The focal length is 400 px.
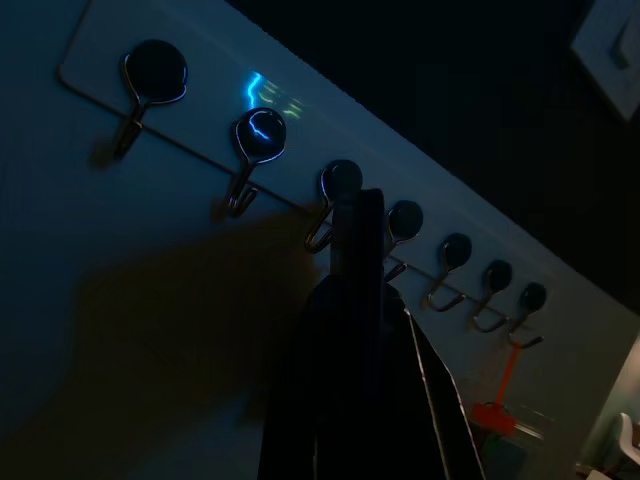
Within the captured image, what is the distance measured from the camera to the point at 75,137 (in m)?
0.125

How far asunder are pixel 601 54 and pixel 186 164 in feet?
0.872

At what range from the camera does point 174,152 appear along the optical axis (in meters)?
0.140

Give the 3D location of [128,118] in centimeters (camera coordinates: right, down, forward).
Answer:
(-6.4, -4.1, 12.9)

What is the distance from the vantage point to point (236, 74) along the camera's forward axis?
0.474ft

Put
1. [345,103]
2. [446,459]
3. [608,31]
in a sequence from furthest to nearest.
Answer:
[608,31] > [345,103] > [446,459]

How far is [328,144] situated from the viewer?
17.0 centimetres

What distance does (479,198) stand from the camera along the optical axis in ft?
0.737

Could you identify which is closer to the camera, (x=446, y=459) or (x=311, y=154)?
(x=446, y=459)

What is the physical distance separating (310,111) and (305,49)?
0.024 m

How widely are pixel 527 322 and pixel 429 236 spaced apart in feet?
0.379

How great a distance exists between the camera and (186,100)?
0.137 meters

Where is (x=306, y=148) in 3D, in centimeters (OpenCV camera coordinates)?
(-0.7, -3.9, 16.5)

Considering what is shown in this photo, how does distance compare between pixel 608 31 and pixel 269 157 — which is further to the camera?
pixel 608 31

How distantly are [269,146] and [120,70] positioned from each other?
0.181ft

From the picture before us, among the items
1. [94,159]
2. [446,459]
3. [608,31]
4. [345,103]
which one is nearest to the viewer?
[446,459]

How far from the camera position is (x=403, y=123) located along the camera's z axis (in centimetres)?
19.1

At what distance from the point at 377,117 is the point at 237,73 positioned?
6.8cm

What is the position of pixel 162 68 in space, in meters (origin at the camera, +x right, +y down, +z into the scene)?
(-0.052, -0.057, 0.129)

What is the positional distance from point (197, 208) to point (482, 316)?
182mm

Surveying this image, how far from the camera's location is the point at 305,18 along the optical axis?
15.7cm

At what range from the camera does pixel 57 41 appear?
0.385 ft
